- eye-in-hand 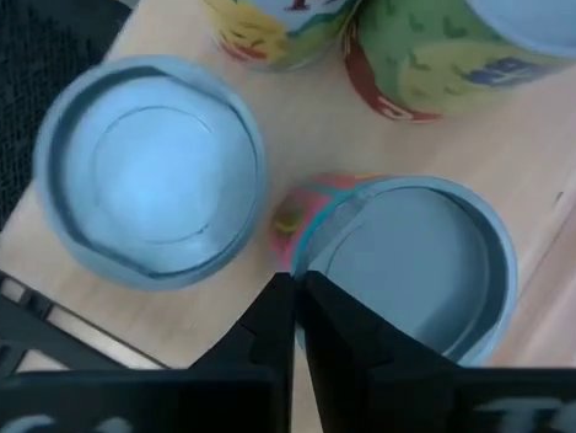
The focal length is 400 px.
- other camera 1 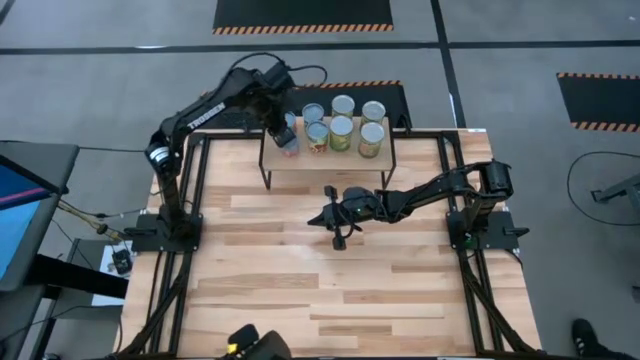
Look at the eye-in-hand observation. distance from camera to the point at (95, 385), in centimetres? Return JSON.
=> {"value_cm": 3.4}
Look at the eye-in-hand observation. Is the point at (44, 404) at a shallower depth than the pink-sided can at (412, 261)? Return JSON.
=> {"value": true}
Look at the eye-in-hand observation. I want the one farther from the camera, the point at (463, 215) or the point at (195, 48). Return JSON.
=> {"value": "point at (195, 48)"}
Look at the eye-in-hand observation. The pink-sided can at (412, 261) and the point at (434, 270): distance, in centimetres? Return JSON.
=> {"value_cm": 0.8}
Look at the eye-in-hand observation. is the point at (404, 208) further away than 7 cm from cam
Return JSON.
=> {"value": true}
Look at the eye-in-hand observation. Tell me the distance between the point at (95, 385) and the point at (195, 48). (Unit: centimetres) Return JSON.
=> {"value_cm": 17.8}
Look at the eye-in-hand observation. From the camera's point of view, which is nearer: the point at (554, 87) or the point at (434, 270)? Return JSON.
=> {"value": "point at (434, 270)"}
